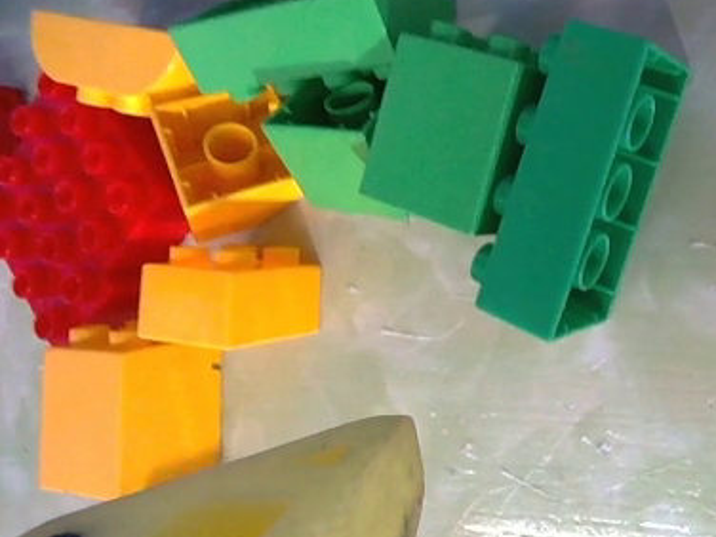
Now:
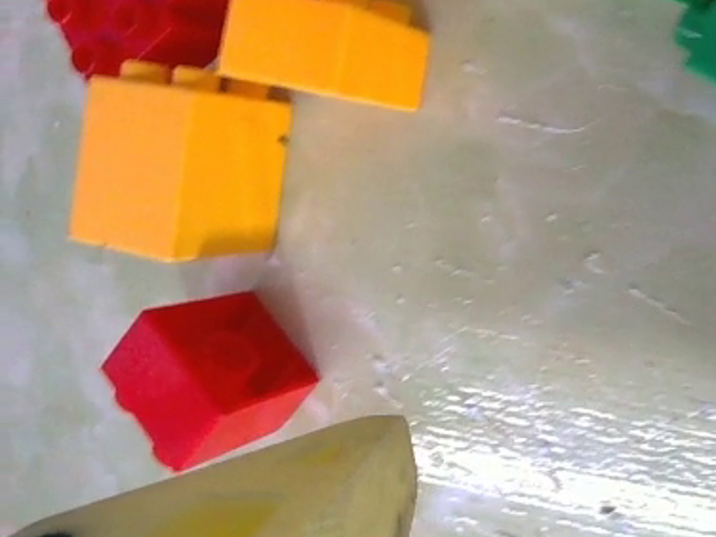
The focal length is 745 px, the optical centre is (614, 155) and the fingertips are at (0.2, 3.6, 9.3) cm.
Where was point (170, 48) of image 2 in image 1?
[112, 307]
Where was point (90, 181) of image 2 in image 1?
[50, 438]
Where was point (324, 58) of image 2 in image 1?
[215, 320]
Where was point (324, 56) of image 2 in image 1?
[215, 318]
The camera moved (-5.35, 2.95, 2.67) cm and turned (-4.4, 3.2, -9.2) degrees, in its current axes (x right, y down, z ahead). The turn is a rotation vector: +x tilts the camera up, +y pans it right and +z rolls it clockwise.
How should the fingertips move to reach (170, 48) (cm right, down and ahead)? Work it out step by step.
In image 1: (112, 307)
Lens distortion: small
Corrected for the turn = (112, 307) rotated by (4.4, -3.2, 9.2) degrees = (40, 166)
Shift in x = 40 - 170 = -130 px
Pixels from centre = 40 - 614 = -574 px
Depth = (focal length * move right - pixels from centre * move ahead) / shift = (745 * (-5.35) - (-574) * 2.67) / (-130) = (-3985.75 - (-1532.58)) / (-130) = -2453.17 / (-130) = 18.9 cm
Right of the camera = (x - centre x) * depth / focal length = (170 - 614) * 18.9 / 745 = -11.3 cm
Down from the camera = (y - centre y) * depth / focal length = (48 - 155) * 18.9 / 745 = -2.7 cm
Offset = (right, down, depth) - fingertips = (-11.3, -2.7, 18.9) - (0.2, 3.6, 9.3) = (-11.5, -6.3, 9.6) cm
If I closed now, would that point be between the fingertips? no
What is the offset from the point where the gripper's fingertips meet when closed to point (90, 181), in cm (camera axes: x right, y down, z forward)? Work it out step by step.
In image 1: (50, 438)
Lens distortion: small
Corrected for the turn = (50, 438) rotated by (4.4, -3.2, 9.2) degrees = (-40, 288)
Shift in x = -40 - 90 = -130 px
Pixels from centre = -40 - 614 = -654 px
Depth = (focal length * move right - pixels from centre * move ahead) / shift = (745 * (-5.35) - (-654) * 2.67) / (-130) = (-3985.75 - (-1746.18)) / (-130) = -2239.57 / (-130) = 17.2 cm
Right of the camera: about -12.3 cm
Down from the camera: about 0.6 cm
Offset = (right, down, depth) - fingertips = (-12.3, 0.6, 17.2) - (0.2, 3.6, 9.3) = (-12.5, -3.0, 7.9) cm
If I closed now, would that point be between the fingertips? no
